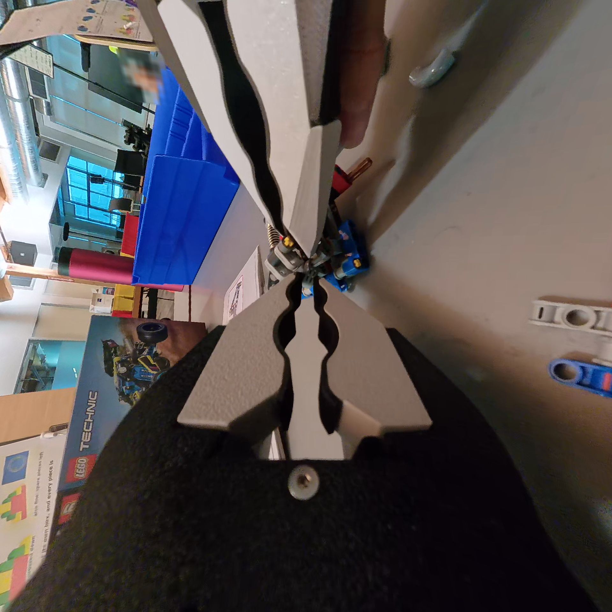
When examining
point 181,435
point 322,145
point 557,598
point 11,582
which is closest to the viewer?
point 557,598

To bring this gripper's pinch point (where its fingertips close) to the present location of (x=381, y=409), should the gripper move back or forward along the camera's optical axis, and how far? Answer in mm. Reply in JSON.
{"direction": "back", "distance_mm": 85}

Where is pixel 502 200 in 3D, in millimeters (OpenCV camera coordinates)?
(76, -41, 99)

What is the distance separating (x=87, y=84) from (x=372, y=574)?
24.267 feet

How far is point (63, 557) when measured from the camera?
0.144ft

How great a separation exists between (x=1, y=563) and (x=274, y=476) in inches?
18.37

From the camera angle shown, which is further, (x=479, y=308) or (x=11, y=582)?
(x=11, y=582)

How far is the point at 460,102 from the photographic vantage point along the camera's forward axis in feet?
0.39

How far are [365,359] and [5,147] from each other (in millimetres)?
7257

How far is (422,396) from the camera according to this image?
0.07m

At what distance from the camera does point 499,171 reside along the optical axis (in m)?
0.10

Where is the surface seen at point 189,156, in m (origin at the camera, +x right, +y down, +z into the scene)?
(-0.219, -0.282, 0.483)

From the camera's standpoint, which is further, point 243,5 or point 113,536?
point 243,5

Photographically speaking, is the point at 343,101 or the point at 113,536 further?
the point at 343,101

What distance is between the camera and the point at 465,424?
0.06 meters

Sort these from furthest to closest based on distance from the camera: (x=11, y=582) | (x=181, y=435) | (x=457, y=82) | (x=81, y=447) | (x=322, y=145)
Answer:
(x=11, y=582)
(x=81, y=447)
(x=457, y=82)
(x=322, y=145)
(x=181, y=435)

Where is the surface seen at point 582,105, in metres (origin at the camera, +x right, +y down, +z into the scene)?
(0.091, -0.066, 0.084)

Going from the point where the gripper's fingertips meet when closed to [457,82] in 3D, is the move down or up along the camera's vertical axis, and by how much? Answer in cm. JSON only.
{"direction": "up", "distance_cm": 9.0}

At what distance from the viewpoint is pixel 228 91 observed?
0.314 feet

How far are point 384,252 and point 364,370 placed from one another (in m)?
0.08

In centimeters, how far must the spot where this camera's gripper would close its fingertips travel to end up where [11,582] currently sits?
45.6

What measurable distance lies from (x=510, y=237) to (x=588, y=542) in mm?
96

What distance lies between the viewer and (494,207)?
0.10 meters

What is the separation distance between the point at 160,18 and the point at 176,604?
0.16 metres

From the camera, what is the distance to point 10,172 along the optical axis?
469.7cm

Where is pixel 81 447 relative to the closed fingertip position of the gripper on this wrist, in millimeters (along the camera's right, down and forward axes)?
(-219, 153, 99)

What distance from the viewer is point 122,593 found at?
0.04m
